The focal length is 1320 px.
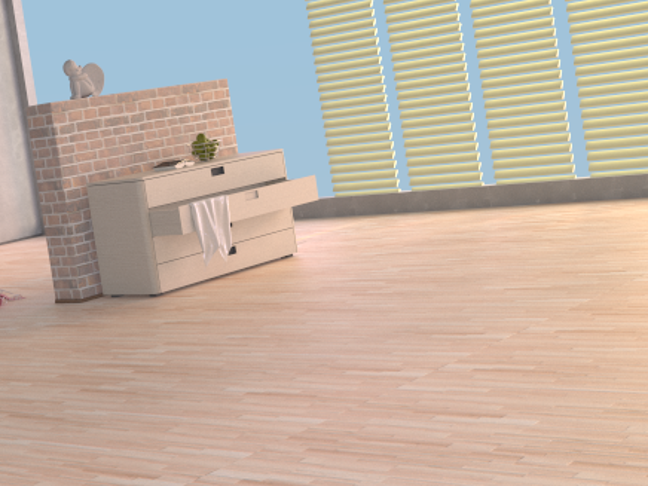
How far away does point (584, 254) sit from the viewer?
6.16 metres

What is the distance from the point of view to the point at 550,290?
537 centimetres

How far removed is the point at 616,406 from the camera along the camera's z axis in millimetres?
3575

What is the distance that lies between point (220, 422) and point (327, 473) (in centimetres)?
70

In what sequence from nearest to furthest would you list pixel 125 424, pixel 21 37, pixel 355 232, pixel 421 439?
1. pixel 421 439
2. pixel 125 424
3. pixel 355 232
4. pixel 21 37

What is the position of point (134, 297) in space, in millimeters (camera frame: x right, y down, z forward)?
(-969, 284, 6722)

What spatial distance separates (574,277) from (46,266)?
14.0ft

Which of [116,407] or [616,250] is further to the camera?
[616,250]

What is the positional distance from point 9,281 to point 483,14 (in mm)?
3429

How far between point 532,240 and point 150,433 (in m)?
3.40

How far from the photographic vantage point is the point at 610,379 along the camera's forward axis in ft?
12.7

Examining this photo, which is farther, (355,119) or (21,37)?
(21,37)

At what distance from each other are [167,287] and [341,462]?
343cm

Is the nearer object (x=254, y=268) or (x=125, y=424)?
(x=125, y=424)

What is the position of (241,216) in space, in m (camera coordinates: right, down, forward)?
(-0.43, -0.14, 6.83)

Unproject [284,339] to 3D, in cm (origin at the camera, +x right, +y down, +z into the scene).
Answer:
(-15, 37, 507)

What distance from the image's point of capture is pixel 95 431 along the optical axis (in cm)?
399

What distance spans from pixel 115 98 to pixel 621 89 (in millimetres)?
3007

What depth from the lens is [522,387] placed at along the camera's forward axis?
153 inches

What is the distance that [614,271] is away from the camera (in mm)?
5623

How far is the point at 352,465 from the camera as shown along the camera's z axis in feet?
10.9

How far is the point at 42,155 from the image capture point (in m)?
6.79

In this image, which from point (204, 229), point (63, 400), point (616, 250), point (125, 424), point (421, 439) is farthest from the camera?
point (204, 229)
